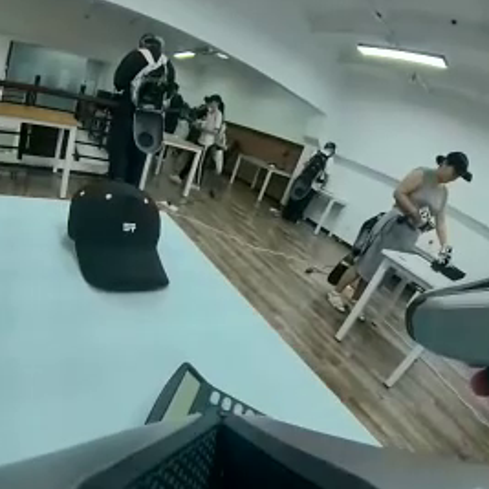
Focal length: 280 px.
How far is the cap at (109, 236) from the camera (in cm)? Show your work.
Real span ≈ 15.9 cm
Edges: (71, 241), (160, 231)
Apparent span = √((160 − 71)² + (241 − 231)²) = 90 px
Distance from the camera = focal length × real span ÷ apparent span = 280 × 15.9 ÷ 90 = 49.5 cm
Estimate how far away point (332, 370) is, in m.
1.691
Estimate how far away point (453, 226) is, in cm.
338.5
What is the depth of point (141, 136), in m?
2.387
